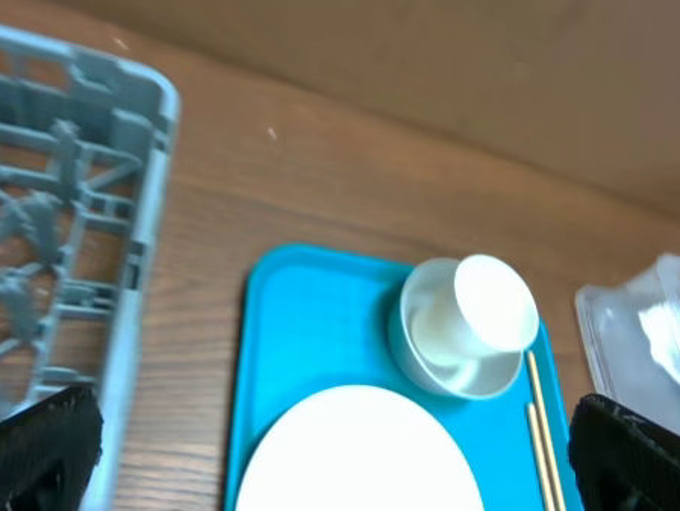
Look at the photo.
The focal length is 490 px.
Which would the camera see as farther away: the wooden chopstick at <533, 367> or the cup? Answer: wooden chopstick
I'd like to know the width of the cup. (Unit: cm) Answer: 9.7
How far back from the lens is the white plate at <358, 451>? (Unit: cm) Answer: 36.3
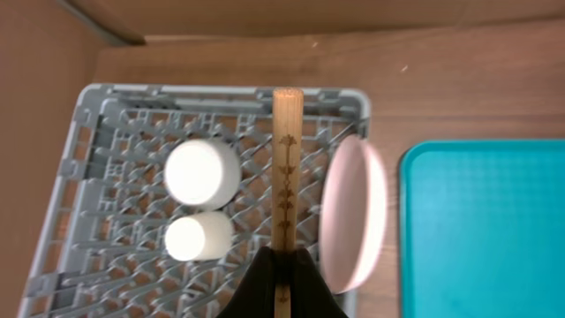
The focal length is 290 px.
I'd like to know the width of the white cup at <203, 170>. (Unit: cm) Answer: 11.3
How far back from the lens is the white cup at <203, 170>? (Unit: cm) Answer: 41.8
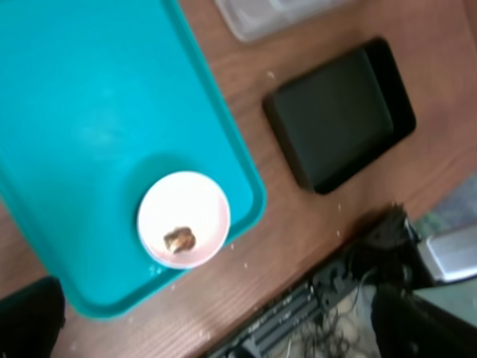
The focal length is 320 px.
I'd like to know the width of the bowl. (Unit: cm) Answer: 12.4
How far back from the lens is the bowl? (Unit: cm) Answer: 44.0
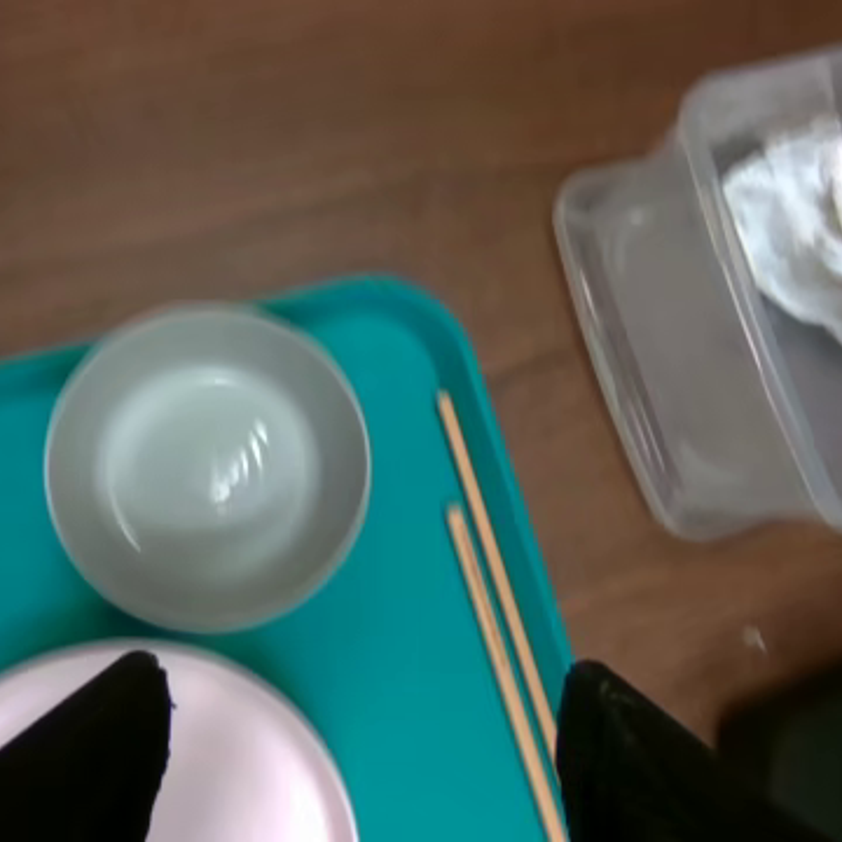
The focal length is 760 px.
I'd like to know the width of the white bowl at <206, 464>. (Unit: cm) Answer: 11.9
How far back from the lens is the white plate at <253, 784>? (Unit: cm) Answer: 30.7
